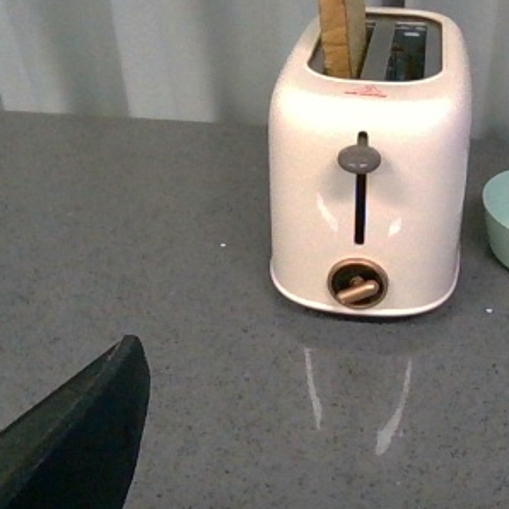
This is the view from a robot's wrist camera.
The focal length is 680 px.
Please work out how wide the toaster is. Answer in metres. Number only.
0.121

Give me the range from the camera to the toaster. Answer in metres. Number only.
0.385

